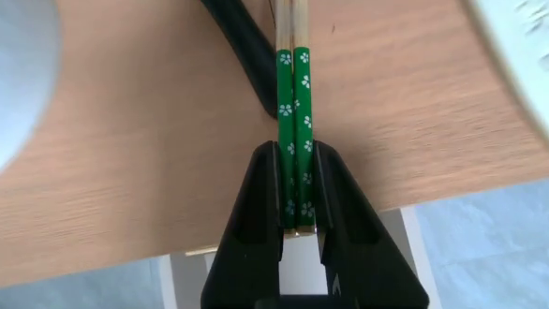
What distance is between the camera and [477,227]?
85.9 centimetres

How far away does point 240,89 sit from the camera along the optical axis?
191mm

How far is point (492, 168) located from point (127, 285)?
1072 mm

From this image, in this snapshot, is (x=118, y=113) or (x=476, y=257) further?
(x=476, y=257)

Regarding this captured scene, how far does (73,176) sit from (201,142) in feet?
0.288

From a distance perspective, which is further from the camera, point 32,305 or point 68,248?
point 32,305

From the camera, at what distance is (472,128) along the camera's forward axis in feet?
0.569

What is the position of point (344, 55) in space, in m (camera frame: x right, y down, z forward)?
(0.043, -0.061, 0.190)

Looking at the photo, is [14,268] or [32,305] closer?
[14,268]

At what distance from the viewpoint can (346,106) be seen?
186 mm

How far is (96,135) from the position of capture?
197 mm

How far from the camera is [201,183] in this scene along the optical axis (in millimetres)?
188

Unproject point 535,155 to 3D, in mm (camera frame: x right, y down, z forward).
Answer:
(146, 1, 171)

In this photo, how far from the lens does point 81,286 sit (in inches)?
38.82

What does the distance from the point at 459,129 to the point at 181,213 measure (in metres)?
0.171

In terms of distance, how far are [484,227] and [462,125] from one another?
866 millimetres

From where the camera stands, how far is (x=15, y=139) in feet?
0.555
